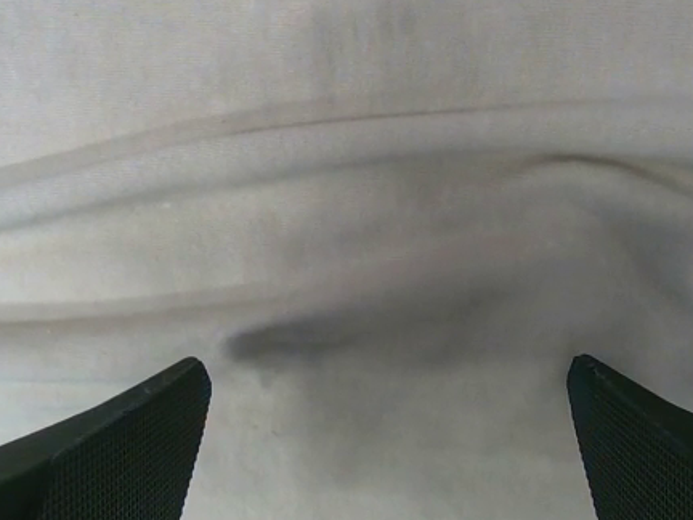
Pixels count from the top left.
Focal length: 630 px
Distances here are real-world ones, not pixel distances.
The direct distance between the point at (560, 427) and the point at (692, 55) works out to 9 centimetres.
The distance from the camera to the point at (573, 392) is 14 centimetres.
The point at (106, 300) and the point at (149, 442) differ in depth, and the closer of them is the point at (149, 442).
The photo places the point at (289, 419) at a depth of 18 centimetres.
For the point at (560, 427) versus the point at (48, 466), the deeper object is the point at (560, 427).
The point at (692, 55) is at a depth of 12 centimetres.
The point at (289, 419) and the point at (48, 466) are 9 centimetres apart.
